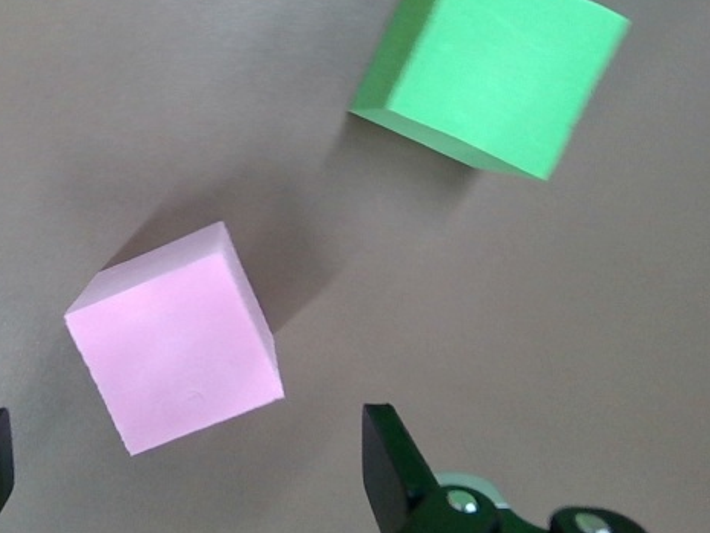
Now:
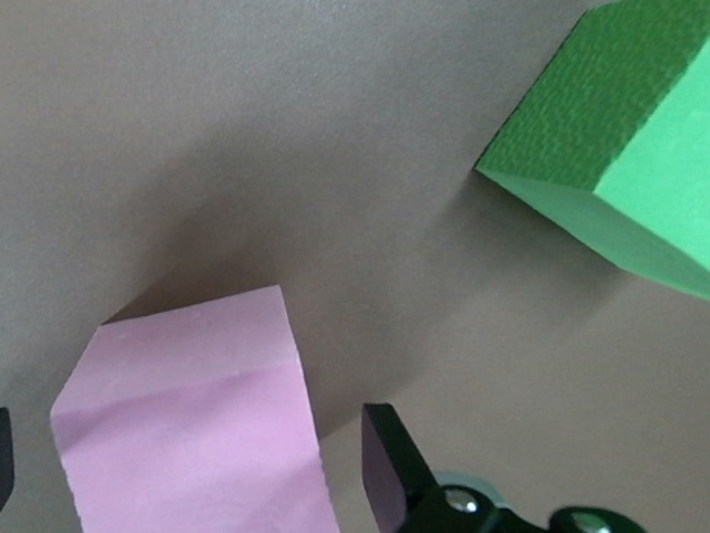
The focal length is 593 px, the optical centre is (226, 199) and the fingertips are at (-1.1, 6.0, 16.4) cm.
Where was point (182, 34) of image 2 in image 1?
[121, 51]
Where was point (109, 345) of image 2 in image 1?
[104, 278]
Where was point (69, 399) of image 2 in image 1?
[76, 307]
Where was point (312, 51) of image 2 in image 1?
[216, 48]
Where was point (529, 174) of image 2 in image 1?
[367, 106]
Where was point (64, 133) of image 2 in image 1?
[50, 137]
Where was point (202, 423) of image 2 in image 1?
[167, 306]
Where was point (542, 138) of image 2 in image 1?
[376, 79]
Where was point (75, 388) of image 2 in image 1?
[80, 302]
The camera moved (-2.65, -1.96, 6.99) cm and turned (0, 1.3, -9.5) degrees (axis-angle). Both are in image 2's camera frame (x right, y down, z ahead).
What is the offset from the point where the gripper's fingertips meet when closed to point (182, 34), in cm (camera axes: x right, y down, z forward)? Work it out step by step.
In image 1: (121, 51)
Lens distortion: small
Without the rotation = (121, 51) rotated by (0, -1.3, 9.5) degrees = (133, 34)
Disparity in x = 133 - 182 = -49 px
Pixels from centre = 133 - 226 = -93 px
Depth = (focal length * move right - pixels from centre * move ahead) / disparity = (593 * (-2.65) - (-93) * 6.99) / (-49) = (-1571.45 - (-650.07)) / (-49) = -921.38 / (-49) = 18.8 cm
Right of the camera = (x - centre x) * depth / focal length = (182 - 226) * 18.8 / 593 = -1.4 cm
Down from the camera = (y - centre y) * depth / focal length = (34 - 199) * 18.8 / 593 = -5.2 cm
From the fingertips = (right, down, depth) - fingertips = (-1.4, -5.2, 18.8) - (-1.1, 6.0, 16.4) = (-0.3, -11.2, 2.4) cm
Between the fingers? no
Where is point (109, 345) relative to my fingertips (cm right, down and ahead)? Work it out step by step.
In image 1: (104, 278)
Lens distortion: small
Without the rotation = (104, 278) rotated by (0, -1.3, 9.5) degrees = (79, 256)
Disparity in y = 256 - 345 = -89 px
Pixels from centre = 256 - 199 = 57 px
Depth = (focal length * move down - pixels from centre * move ahead) / disparity = (593 * (-1.96) - 57 * 6.99) / (-89) = (-1162.28 - 398.43) / (-89) = -1560.71 / (-89) = 17.5 cm
Right of the camera = (x - centre x) * depth / focal length = (109 - 226) * 17.5 / 593 = -3.5 cm
Down from the camera = (y - centre y) * depth / focal length = (345 - 199) * 17.5 / 593 = 4.3 cm
From the fingertips = (right, down, depth) - fingertips = (-3.5, 4.3, 17.5) - (-1.1, 6.0, 16.4) = (-2.4, -1.7, 1.1) cm
Between the fingers? maybe
